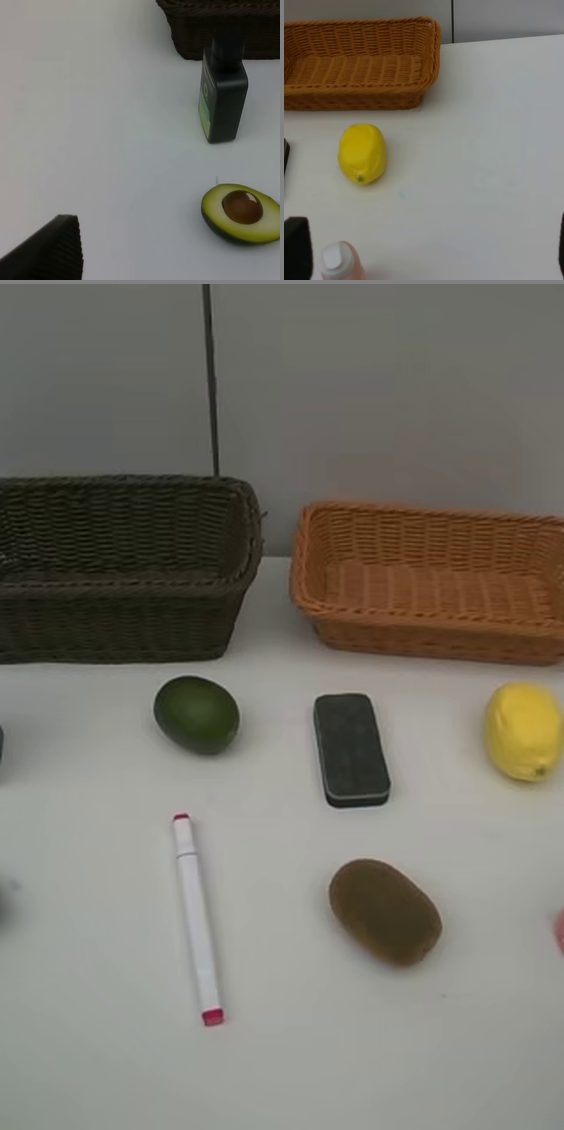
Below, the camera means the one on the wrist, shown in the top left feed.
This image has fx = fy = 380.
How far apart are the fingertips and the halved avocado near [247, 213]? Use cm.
Approximately 24.3 cm.

